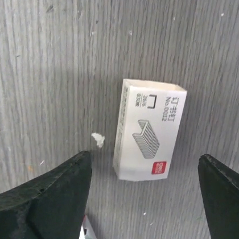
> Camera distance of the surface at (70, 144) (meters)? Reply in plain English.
From the lens, the surface at (70, 144) is about 0.151m away.
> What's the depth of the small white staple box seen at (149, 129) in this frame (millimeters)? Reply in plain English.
The z-distance from the camera to the small white staple box seen at (149, 129) is 129mm.
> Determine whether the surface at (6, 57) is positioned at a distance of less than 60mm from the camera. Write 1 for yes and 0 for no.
0
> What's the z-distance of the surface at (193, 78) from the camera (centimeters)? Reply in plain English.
The z-distance from the camera to the surface at (193, 78) is 13.7cm.
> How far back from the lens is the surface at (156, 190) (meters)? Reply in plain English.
The distance between the lens and the surface at (156, 190) is 0.166m.
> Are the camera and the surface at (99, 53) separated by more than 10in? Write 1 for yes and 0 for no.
0
